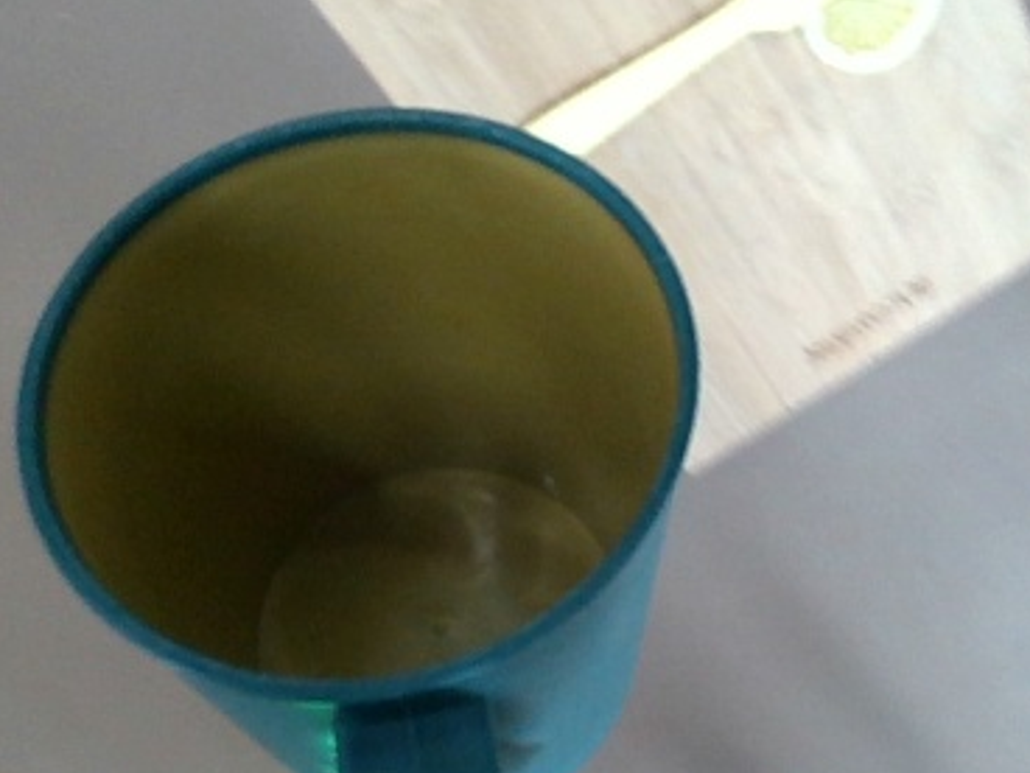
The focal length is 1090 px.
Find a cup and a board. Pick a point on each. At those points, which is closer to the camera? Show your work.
Cup: pixel (368, 435), depth ≈ 20.7 cm
Board: pixel (754, 208), depth ≈ 49.9 cm
Depths: 20.7 < 49.9
Answer: cup
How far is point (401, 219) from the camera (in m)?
0.163
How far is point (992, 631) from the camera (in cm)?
72.2
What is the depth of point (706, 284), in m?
0.521
